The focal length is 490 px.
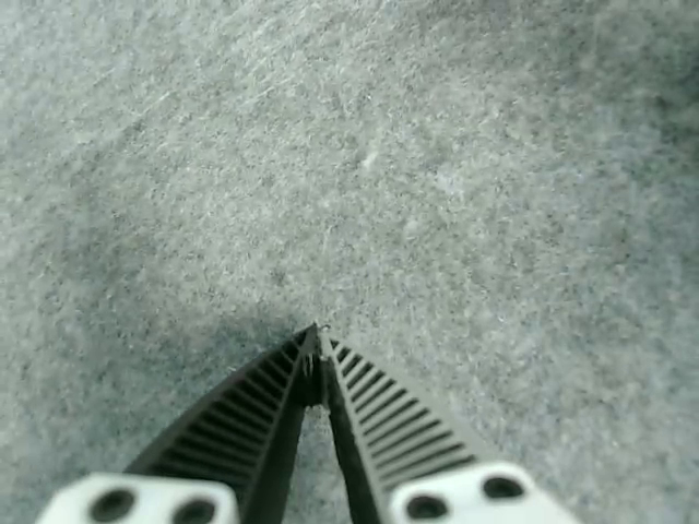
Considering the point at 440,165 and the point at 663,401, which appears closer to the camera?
the point at 663,401

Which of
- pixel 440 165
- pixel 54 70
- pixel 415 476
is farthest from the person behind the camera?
pixel 54 70

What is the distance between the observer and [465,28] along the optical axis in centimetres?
15.8

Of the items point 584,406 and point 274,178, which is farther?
point 274,178

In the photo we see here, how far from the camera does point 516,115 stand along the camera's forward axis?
14.9 cm

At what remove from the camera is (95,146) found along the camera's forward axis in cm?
18.3

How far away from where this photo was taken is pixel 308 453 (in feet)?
0.470

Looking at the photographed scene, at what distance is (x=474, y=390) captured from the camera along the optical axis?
0.448 feet

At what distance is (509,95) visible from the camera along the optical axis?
151 mm

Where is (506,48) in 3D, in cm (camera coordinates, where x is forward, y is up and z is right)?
(15.4, 6.7, 4.9)

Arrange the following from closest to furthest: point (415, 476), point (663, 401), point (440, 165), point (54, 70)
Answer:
point (415, 476), point (663, 401), point (440, 165), point (54, 70)

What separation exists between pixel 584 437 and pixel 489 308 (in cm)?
4.0

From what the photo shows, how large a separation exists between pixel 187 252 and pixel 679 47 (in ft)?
0.536

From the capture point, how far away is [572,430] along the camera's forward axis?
12.9 centimetres

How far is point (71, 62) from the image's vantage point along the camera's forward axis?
194 mm

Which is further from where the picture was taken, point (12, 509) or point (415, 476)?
point (12, 509)

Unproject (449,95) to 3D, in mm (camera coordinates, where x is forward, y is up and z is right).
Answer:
(155, 53, 31)

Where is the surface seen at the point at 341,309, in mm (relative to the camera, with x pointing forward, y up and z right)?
(150, -14, -2)

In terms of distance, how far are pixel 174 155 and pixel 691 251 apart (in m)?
0.163

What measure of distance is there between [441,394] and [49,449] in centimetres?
13.0

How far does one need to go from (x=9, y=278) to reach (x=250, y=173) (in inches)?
3.90

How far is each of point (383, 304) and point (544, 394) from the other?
50 millimetres

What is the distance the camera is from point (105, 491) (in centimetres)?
7.2
